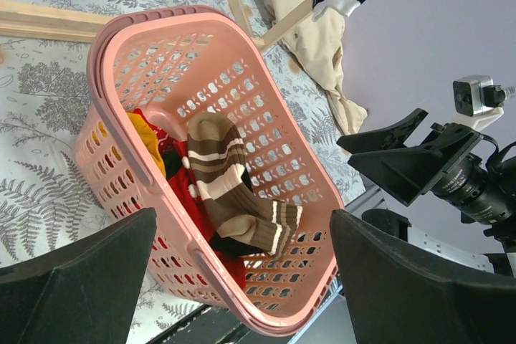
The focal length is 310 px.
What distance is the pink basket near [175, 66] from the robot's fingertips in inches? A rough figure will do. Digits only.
10
